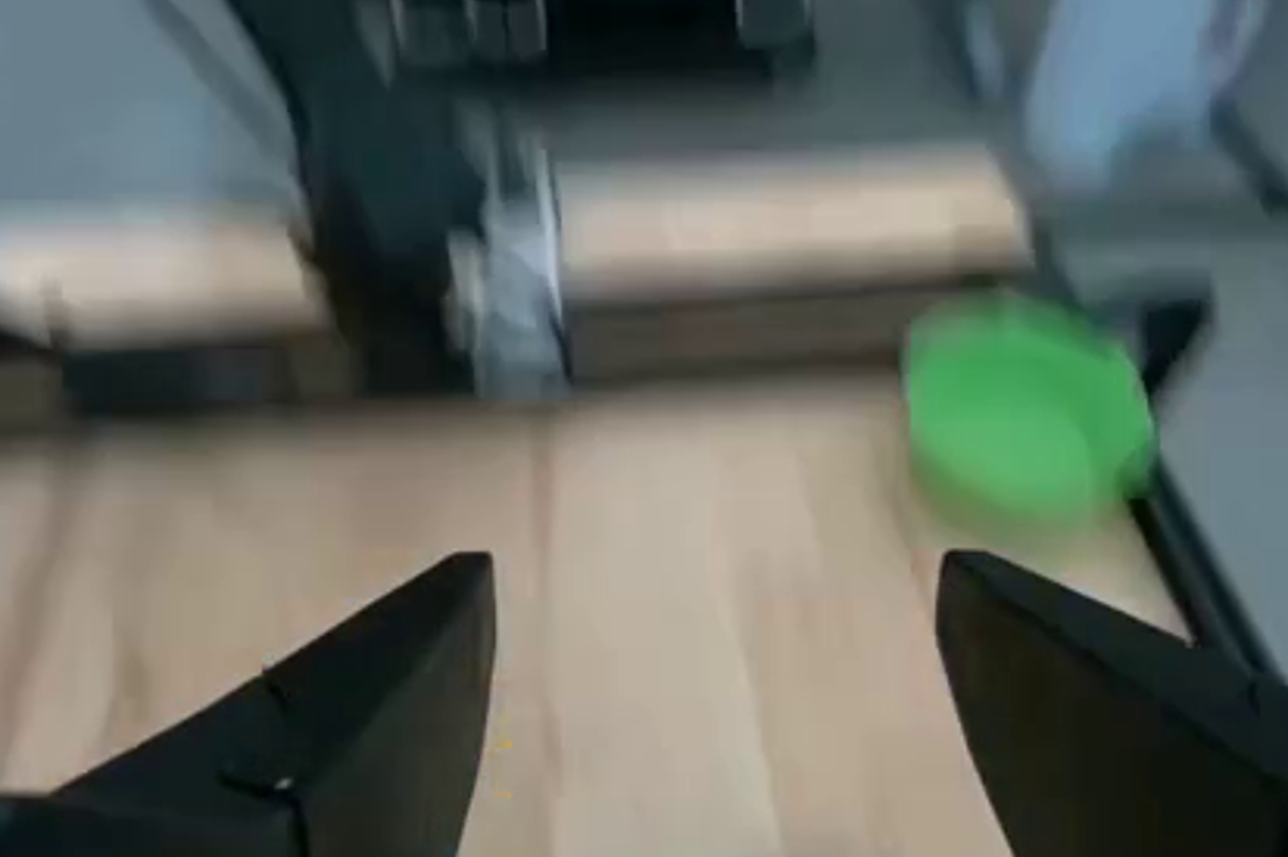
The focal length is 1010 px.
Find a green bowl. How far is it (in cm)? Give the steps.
Pixel: (1030, 409)
Endpoints: (912, 424), (1144, 396)
Span in the image = √((1144 - 912)² + (424 - 396)²) = 234 px
True span ≈ 11.6 cm
Depth = focal length × true span / span in the image = 1010 × 11.6 / 234 = 50.1 cm
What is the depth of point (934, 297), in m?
0.590
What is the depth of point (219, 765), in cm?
6.1
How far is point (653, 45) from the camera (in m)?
2.103
